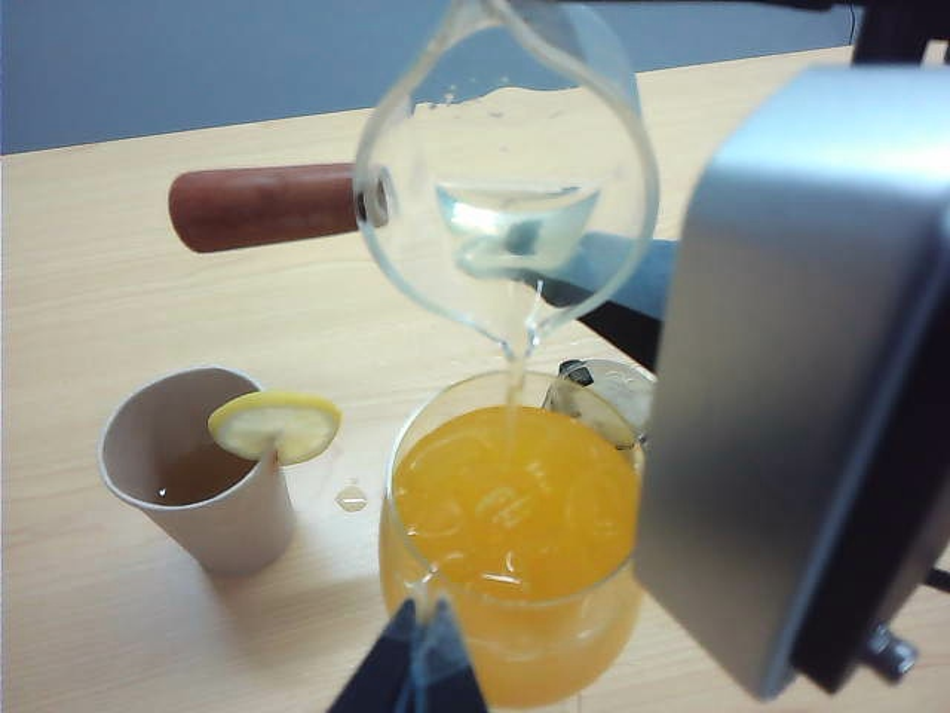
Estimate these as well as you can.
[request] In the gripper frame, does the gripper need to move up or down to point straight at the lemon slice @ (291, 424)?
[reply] Down.
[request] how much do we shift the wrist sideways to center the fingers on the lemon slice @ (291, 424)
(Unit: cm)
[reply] Left 7.6cm.
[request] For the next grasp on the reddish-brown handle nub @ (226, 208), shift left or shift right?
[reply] Left.
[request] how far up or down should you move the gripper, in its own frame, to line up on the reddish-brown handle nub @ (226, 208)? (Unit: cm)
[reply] Up 3.5cm.
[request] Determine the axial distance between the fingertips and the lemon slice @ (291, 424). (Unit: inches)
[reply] ~6.8in.
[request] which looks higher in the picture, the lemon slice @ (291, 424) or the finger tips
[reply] The lemon slice @ (291, 424).
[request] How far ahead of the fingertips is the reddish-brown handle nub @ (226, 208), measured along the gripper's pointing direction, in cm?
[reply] ~8.4cm.
